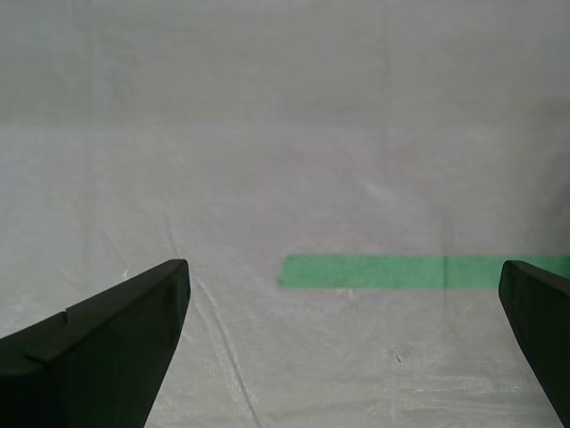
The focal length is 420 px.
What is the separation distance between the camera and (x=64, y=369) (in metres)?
0.06

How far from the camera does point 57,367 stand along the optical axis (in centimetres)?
6.1

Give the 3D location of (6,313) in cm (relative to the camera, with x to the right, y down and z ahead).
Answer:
(-16.2, 5.8, 24.9)

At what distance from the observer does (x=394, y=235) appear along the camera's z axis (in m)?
0.24

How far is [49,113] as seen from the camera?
249mm

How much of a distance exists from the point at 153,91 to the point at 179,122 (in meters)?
0.02

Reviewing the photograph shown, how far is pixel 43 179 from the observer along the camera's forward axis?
0.25m

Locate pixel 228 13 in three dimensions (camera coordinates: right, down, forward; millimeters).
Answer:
(-33, -118, 243)

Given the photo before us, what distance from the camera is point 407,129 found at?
0.24 metres

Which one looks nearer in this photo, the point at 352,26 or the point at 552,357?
the point at 552,357

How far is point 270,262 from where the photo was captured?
0.24 m

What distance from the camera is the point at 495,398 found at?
0.24 metres

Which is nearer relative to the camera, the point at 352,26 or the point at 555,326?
the point at 555,326

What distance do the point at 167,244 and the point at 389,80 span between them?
16.0 cm

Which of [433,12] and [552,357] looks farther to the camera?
[433,12]

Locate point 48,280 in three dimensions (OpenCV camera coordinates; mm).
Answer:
(-138, 39, 248)

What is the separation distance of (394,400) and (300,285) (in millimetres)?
86

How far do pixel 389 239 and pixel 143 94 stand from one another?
16.6cm

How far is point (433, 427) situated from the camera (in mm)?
237

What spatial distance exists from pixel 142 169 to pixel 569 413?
8.91 inches

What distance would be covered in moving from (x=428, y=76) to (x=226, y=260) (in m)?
0.16
